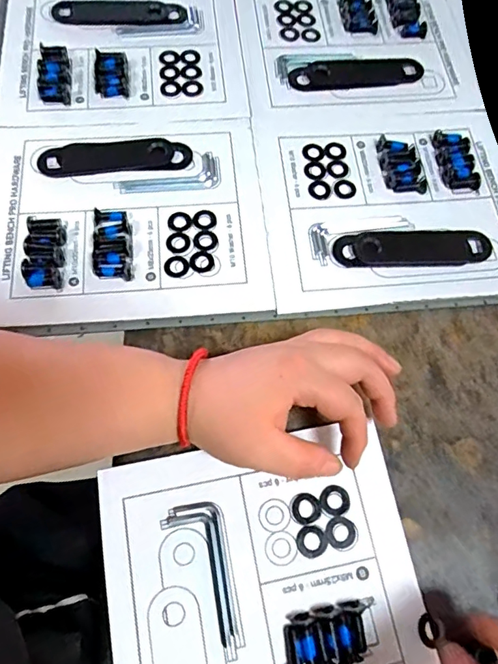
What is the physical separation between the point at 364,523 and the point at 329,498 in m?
0.03

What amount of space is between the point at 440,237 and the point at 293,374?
20.8cm

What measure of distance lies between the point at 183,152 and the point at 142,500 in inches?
11.33

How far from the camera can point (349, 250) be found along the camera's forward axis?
0.40 meters

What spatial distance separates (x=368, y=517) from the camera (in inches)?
12.84

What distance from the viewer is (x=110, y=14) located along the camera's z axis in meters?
0.49

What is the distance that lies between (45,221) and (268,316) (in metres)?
0.19

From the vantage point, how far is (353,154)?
44.0cm

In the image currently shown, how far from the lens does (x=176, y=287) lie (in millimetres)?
382

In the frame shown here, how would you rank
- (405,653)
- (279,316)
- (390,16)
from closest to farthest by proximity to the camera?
(405,653) < (279,316) < (390,16)

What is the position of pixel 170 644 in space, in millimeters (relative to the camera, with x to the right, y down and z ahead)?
(-47, 185, 292)

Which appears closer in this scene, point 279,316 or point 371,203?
point 279,316

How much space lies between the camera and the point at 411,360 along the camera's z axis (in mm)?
376

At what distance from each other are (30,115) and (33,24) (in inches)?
4.31

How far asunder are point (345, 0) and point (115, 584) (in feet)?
1.86

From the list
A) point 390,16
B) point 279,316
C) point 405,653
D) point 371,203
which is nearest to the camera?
point 405,653

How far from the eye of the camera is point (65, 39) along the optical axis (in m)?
0.47

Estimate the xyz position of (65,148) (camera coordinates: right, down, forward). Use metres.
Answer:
(-0.159, -0.159, 0.425)

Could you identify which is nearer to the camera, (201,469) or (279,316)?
(201,469)

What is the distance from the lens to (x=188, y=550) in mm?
311

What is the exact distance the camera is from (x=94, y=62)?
0.47 meters

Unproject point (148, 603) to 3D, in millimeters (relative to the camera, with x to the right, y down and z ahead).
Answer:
(-61, 164, 298)

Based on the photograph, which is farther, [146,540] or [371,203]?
[371,203]
